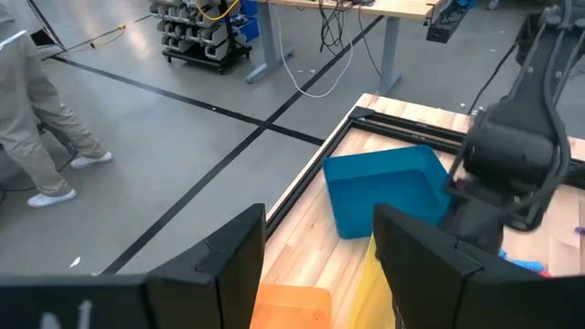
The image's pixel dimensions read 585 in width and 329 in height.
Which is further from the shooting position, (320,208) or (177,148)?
(177,148)

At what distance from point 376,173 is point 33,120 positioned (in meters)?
1.96

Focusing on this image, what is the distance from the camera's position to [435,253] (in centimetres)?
6.7

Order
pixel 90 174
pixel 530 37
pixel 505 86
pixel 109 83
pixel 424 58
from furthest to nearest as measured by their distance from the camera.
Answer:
pixel 109 83, pixel 424 58, pixel 505 86, pixel 90 174, pixel 530 37

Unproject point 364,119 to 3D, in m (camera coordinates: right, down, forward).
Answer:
(0.203, -0.141, 0.869)

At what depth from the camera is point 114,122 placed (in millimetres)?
2647

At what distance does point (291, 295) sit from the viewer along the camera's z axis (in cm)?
49.8

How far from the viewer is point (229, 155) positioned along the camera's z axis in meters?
2.17

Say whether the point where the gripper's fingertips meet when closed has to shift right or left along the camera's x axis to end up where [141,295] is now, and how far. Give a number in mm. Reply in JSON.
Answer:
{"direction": "left", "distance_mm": 29}

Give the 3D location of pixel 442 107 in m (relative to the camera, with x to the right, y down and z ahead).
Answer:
(1.186, -0.481, 2.362)

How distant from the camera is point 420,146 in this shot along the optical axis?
2.236 feet

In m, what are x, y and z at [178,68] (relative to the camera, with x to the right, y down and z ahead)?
(-1.316, -1.113, 3.334)

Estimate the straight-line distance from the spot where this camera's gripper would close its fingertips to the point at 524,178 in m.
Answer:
0.25

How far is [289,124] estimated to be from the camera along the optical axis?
7.825 feet

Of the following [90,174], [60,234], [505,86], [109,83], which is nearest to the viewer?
[60,234]

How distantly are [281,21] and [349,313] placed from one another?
168.83 inches

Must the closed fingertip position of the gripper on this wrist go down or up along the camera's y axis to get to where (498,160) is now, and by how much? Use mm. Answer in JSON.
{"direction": "up", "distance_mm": 25}

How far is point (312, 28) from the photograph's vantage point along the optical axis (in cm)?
383.1

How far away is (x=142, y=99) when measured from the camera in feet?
9.53

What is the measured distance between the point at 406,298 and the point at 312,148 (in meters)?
2.08

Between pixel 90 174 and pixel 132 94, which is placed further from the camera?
pixel 132 94

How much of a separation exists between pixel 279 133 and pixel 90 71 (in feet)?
8.93

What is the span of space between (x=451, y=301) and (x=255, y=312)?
51.9 cm

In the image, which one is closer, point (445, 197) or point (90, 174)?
point (445, 197)

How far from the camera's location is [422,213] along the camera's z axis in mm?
634

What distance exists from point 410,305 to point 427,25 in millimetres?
2212

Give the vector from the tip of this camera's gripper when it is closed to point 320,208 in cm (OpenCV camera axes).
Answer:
(4.7, 7.5, 56.1)
